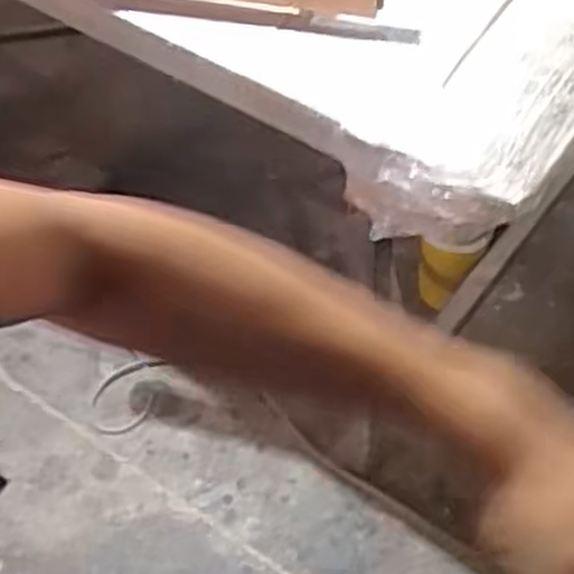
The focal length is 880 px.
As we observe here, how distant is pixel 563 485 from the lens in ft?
1.30

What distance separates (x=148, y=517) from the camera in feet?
4.95

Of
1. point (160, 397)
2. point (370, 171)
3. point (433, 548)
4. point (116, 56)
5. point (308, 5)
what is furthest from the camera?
point (116, 56)

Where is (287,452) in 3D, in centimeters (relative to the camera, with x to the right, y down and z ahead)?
(0.2, 27.6, 152.7)

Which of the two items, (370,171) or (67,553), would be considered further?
(67,553)

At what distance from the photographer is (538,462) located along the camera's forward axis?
40.0 centimetres

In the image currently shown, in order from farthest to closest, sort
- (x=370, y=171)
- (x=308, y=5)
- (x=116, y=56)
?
(x=116, y=56) > (x=308, y=5) > (x=370, y=171)

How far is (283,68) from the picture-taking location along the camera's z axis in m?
1.05

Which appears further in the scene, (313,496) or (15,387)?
(15,387)

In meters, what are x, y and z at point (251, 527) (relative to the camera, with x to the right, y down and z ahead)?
(-0.056, 0.385, 1.482)

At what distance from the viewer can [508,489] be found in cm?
40.0

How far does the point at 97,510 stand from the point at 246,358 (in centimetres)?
117.2

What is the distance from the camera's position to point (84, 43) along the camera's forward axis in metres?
2.25

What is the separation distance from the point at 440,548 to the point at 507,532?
3.466ft

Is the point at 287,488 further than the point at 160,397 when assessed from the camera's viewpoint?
No

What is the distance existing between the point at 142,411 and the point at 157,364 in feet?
0.28

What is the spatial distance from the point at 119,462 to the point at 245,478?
0.22 m

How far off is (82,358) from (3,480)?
0.804 feet

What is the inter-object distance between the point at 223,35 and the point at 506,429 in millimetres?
748

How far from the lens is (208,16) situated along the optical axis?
1022 mm

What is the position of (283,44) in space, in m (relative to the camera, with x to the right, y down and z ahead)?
(-0.004, -0.281, 1.004)

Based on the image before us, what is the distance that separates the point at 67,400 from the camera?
5.420 ft

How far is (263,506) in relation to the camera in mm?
1490
